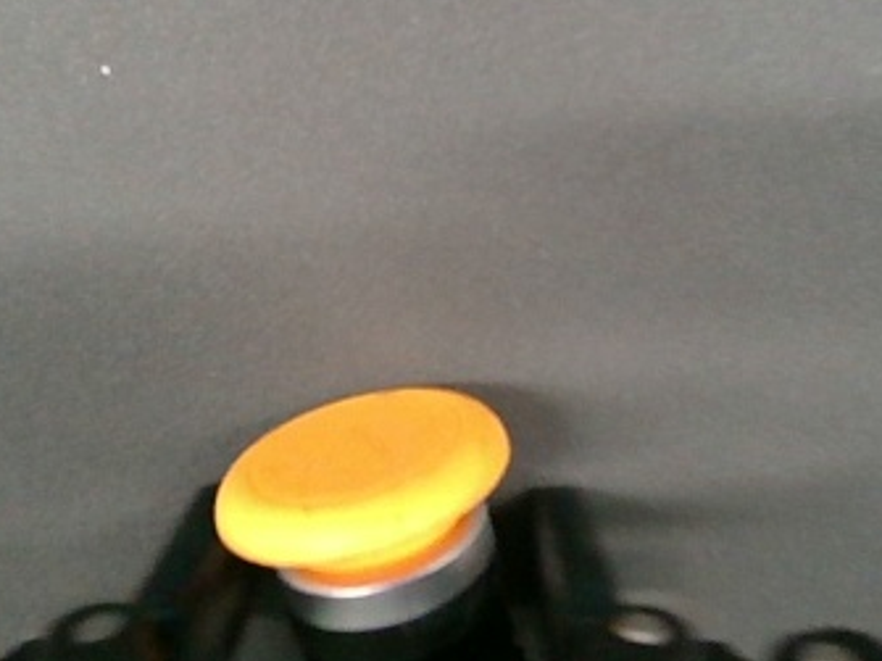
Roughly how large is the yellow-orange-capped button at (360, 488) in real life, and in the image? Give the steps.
True span: about 3.8 cm
Opposite edges: (216, 522), (508, 454)
Span in the image = sqrt((508 - 216)^2 + (522 - 454)^2) = 300 px
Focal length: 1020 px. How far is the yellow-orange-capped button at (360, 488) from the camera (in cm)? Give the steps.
Depth = focal length * true span / span in the image = 1020 * 3.8 / 300 = 12.9 cm
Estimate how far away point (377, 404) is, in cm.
14.9
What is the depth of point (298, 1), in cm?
14.4
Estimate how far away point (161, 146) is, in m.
0.147
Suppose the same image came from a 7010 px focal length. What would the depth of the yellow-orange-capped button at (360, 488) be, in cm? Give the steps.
Depth = focal length * true span / span in the image = 7010 * 3.8 / 300 = 88.8 cm
